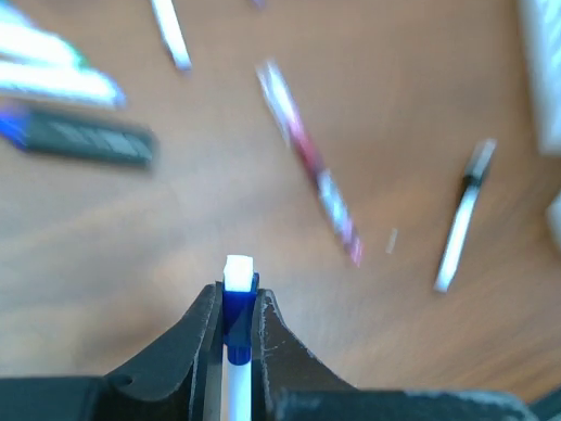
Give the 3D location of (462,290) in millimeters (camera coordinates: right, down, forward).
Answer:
(144, 63, 336)

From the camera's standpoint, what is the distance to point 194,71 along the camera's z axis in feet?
0.928

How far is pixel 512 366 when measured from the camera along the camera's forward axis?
34.3 centimetres

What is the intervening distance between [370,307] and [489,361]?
11.8cm

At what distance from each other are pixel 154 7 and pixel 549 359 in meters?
0.413

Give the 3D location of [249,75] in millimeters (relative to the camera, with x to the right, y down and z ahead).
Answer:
(-22, -93, 297)

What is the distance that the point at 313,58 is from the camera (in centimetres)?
31.7

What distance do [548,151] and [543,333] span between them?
0.530ft

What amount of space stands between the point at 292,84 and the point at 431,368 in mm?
234

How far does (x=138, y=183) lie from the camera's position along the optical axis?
0.850ft

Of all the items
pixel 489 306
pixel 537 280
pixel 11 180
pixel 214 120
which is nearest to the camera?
pixel 11 180

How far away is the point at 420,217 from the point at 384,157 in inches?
2.13

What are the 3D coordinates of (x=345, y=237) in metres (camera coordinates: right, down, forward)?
(0.045, 0.019, 0.298)

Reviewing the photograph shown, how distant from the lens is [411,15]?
0.357 meters

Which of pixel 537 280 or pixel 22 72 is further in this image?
pixel 537 280

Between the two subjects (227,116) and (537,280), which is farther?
(537,280)

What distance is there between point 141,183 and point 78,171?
3.7cm

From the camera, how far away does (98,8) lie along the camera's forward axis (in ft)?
0.873

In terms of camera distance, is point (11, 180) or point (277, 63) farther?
point (277, 63)

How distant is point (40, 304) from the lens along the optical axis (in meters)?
0.230

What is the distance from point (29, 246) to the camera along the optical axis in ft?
0.762

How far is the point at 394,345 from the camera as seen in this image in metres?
0.307

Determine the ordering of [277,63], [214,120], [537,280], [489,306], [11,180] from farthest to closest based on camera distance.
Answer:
[537,280] → [489,306] → [277,63] → [214,120] → [11,180]
